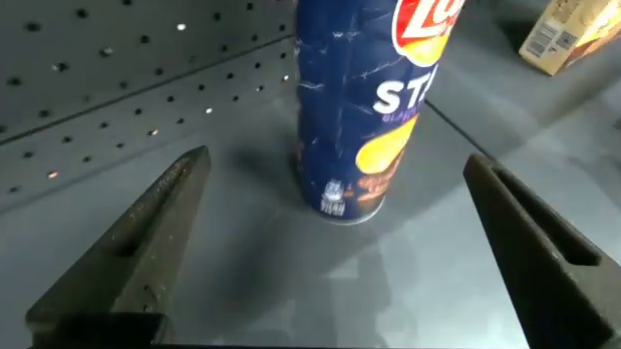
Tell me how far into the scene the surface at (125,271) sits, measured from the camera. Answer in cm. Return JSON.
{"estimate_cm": 7}
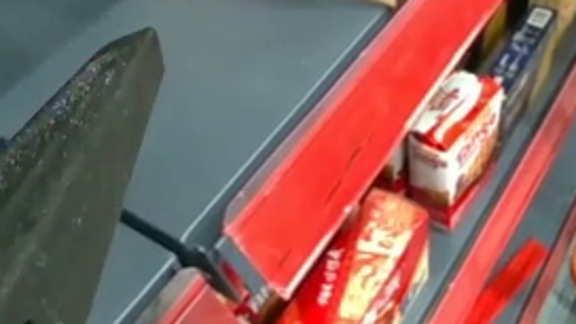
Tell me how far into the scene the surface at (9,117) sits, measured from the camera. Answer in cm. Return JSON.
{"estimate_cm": 32}
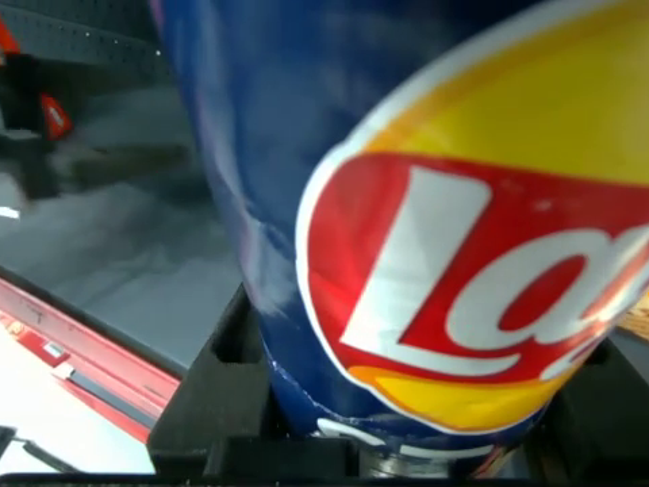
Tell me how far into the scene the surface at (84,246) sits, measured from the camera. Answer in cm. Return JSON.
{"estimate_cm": 43}
